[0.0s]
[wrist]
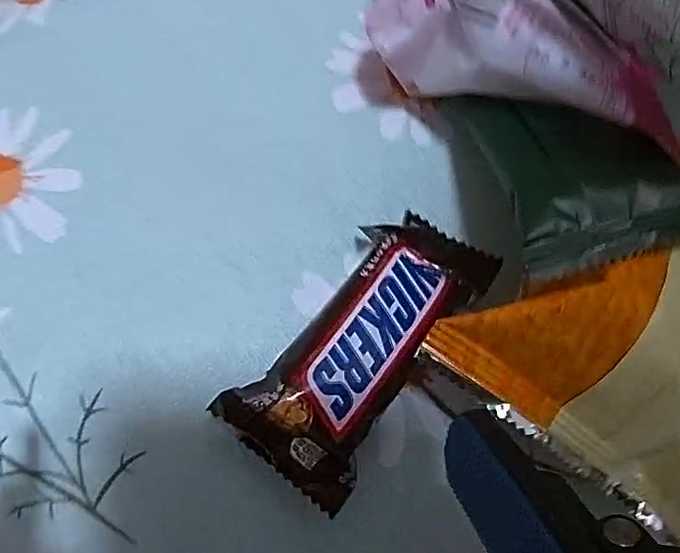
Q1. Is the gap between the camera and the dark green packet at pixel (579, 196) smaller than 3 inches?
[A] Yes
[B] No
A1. [B]

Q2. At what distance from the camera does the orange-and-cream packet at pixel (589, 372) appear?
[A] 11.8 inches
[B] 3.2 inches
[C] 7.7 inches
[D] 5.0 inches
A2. [D]

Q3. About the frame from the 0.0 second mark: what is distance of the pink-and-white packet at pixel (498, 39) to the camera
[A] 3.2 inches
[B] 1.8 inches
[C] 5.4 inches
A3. [C]

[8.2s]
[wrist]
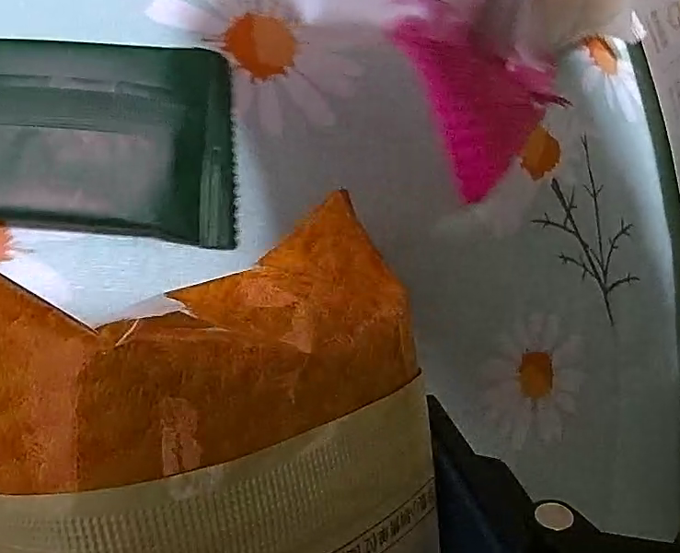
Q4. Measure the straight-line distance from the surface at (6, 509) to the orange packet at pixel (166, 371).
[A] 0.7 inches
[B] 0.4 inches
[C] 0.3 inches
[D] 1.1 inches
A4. [D]

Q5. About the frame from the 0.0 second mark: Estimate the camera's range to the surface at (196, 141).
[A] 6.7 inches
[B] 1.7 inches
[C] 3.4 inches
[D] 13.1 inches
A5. [A]

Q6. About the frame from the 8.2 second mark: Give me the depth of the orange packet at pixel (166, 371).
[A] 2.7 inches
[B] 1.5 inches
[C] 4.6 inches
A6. [A]

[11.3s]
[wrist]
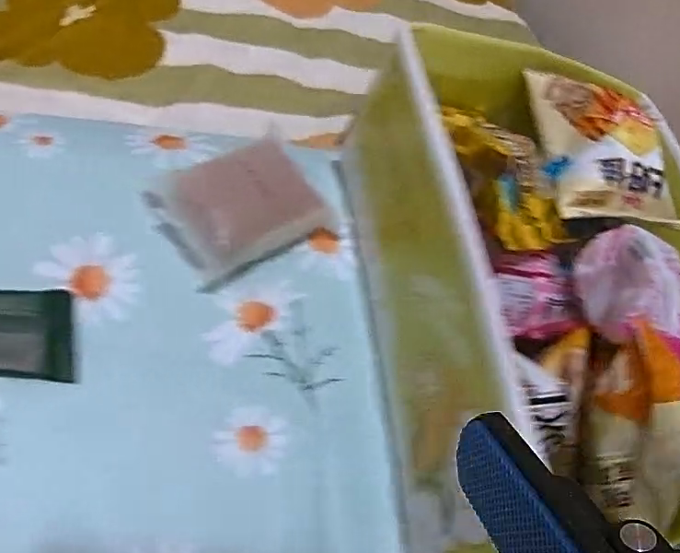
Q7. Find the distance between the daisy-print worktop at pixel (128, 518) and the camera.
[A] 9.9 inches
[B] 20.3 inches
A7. [A]

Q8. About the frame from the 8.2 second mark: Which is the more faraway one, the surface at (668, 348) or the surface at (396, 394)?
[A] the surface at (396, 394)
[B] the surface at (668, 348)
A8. [B]

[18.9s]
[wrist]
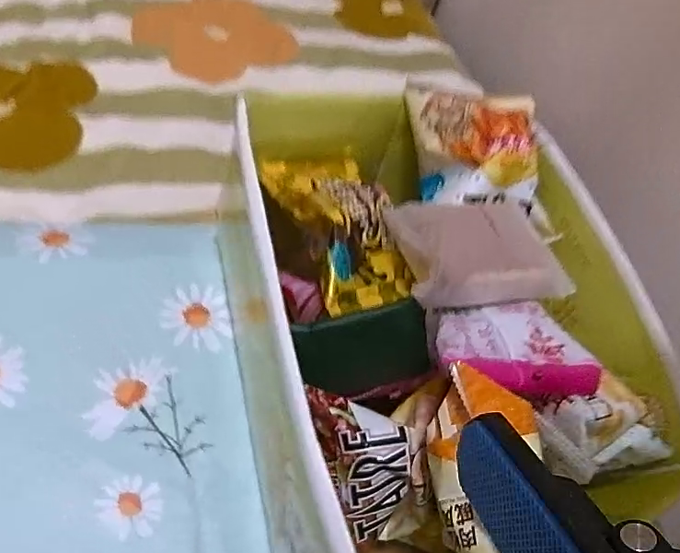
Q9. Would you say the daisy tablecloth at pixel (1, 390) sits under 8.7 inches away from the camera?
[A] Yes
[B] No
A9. [B]

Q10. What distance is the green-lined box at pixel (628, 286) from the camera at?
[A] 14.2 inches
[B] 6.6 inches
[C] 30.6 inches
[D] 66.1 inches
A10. [A]

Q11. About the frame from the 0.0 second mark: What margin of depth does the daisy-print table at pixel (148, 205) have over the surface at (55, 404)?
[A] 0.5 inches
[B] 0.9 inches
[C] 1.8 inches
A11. [B]

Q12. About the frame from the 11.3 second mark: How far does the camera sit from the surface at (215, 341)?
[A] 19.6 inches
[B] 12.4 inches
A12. [B]

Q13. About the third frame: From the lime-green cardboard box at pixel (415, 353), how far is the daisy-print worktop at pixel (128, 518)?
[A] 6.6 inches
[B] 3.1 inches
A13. [A]

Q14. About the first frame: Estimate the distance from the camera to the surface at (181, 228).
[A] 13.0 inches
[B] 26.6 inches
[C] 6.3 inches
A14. [C]

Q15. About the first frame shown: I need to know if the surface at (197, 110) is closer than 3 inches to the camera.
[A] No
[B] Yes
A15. [A]

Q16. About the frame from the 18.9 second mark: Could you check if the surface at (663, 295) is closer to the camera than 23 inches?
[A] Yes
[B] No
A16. [B]

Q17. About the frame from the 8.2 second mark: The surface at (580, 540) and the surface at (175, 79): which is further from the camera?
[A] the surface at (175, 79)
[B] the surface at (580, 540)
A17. [A]

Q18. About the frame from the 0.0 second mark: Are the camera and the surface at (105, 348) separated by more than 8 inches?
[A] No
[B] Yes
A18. [A]

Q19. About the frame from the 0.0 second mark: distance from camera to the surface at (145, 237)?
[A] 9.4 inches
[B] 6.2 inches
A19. [B]

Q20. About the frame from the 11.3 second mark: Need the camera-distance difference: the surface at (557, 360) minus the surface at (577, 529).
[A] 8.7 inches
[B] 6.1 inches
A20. [A]

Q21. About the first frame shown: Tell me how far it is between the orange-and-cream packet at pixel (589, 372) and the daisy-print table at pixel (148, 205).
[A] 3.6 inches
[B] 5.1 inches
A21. [B]

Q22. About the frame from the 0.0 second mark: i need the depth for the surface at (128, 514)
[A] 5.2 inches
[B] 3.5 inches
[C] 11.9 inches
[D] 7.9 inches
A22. [A]

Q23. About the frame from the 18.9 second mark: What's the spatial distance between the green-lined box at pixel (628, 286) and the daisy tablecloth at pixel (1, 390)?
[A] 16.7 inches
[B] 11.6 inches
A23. [A]

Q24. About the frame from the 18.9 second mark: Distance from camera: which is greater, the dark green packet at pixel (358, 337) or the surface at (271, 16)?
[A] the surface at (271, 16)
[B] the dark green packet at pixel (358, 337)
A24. [A]

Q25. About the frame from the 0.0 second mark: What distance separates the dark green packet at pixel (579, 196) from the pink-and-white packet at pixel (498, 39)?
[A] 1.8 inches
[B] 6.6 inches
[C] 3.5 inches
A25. [A]

